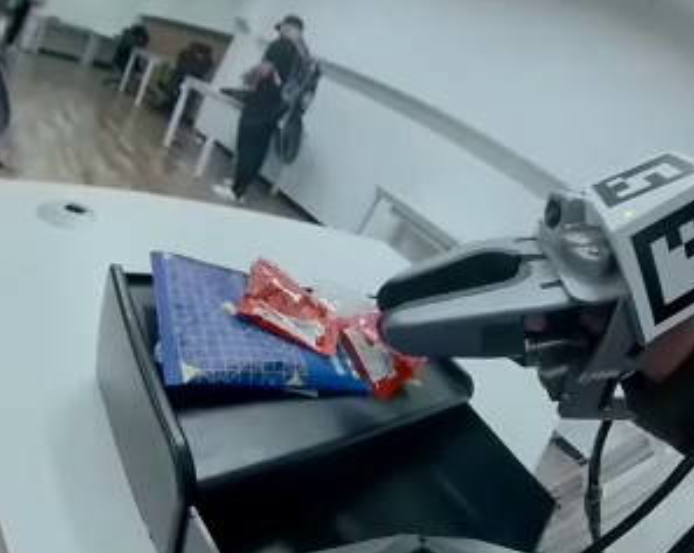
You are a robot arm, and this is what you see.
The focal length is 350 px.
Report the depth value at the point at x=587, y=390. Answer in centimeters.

17.7

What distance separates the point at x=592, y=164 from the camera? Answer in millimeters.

2038

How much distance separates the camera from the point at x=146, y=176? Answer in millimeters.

2626

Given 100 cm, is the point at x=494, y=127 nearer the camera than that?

no

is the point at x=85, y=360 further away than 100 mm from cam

yes

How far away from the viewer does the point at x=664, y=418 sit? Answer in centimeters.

16.3

